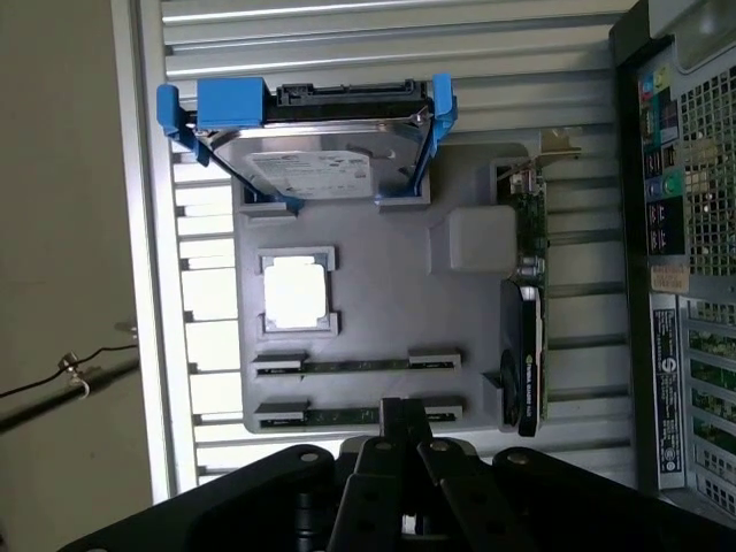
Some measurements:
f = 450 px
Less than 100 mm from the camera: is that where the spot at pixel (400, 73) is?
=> No
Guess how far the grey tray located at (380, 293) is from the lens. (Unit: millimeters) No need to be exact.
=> 334 mm
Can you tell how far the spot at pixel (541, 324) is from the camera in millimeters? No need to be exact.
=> 258 mm
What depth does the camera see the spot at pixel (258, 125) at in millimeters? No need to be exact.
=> 178 mm
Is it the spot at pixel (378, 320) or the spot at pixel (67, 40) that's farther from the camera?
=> The spot at pixel (67, 40)
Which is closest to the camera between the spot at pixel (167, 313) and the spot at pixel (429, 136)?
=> The spot at pixel (429, 136)
